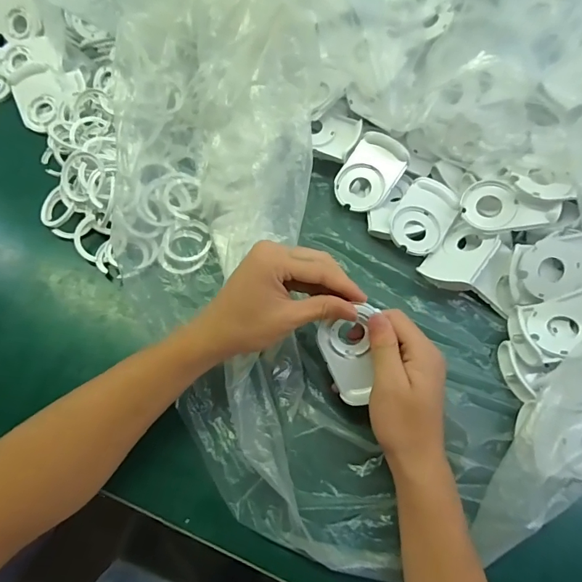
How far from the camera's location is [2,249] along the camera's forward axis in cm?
45.3

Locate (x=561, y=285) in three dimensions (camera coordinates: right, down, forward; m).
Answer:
(0.249, -0.005, 0.395)

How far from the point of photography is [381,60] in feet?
1.550

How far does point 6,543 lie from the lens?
297mm

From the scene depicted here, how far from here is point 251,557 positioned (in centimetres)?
34.3

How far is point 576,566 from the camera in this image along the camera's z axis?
0.334m

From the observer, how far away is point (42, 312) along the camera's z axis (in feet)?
1.385

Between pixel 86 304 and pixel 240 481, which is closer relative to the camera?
pixel 240 481

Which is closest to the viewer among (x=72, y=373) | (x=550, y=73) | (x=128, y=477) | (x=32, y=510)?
(x=32, y=510)

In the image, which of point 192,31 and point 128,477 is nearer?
point 128,477

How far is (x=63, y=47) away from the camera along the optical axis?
1.773ft

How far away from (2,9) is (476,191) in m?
0.637

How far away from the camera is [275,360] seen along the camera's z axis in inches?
15.16

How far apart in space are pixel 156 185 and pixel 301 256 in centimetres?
22.0

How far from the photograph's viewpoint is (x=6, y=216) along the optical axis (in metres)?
0.477

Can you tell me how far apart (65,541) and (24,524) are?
0.220 m

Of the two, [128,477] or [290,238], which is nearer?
[128,477]

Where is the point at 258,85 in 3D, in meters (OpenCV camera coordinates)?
(-0.032, -0.202, 0.423)

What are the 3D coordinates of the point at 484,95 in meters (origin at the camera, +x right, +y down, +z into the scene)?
(0.207, -0.210, 0.461)

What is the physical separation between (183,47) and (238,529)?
1.523ft

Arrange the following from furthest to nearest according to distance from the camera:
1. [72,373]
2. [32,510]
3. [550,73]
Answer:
[550,73] → [72,373] → [32,510]

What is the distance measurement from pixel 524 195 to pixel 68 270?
462 mm

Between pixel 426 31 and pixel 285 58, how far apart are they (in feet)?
0.527
